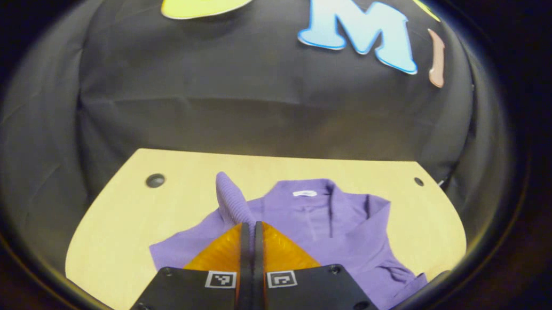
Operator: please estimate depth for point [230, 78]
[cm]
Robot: 39.9 centimetres
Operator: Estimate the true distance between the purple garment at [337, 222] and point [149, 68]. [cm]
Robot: 70.8 centimetres
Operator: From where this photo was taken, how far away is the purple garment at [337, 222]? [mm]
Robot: 305 millimetres
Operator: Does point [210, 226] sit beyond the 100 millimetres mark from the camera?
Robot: Yes
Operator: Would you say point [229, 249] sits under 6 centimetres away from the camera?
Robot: No
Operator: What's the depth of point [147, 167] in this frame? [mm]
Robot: 357 millimetres
